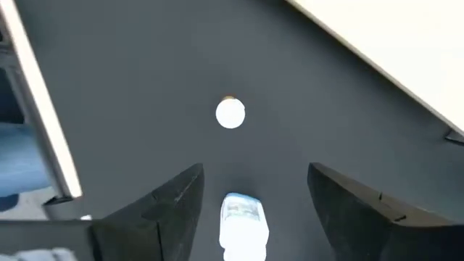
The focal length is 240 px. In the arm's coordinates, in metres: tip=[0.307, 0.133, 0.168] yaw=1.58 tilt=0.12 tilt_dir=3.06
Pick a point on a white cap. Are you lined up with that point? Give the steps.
White cap: pixel (230, 107)
Where the gripper would land: (244, 122)
Offset right in the image ≈ -0.012 m
Offset up in the image ≈ 0.014 m
Image right, in the arm's axes = (cos(yaw), sin(yaw)) = (cos(1.58), sin(1.58)) = (-0.009, 1.000)
Image up, in the arm's axes = (-sin(yaw), cos(yaw)) = (-1.000, -0.009)
Move = offset right × image right + offset up × image up = -0.012 × (-0.009, 1.000) + 0.014 × (-1.000, -0.009) = (-0.014, -0.012) m
New position = tip + move = (0.307, 0.133) + (-0.014, -0.012) = (0.293, 0.121) m
Length of the move = √((-0.014)² + (-0.012)²) = 0.018 m
Lined up (within 0.02 m)? 0.018 < 0.02, so yes
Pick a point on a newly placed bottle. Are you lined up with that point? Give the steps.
Newly placed bottle: pixel (243, 232)
Where the gripper would land: (244, 122)
Offset right in the image ≈ 0.001 m
Offset up in the image ≈ -0.116 m
Image right, in the arm's axes = (cos(yaw), sin(yaw)) = (cos(1.58), sin(1.58)) = (-0.009, 1.000)
Image up, in the arm's axes = (-sin(yaw), cos(yaw)) = (-1.000, -0.009)
Move = offset right × image right + offset up × image up = 0.001 × (-0.009, 1.000) + (-0.116) × (-1.000, -0.009) = (0.116, 0.002) m
New position = tip + move = (0.307, 0.133) + (0.116, 0.002) = (0.423, 0.135) m
Length of the move = √(0.116² + 0.002²) = 0.116 m
Lined up (within 0.02 m)? 0.116 ≥ 0.02, so no
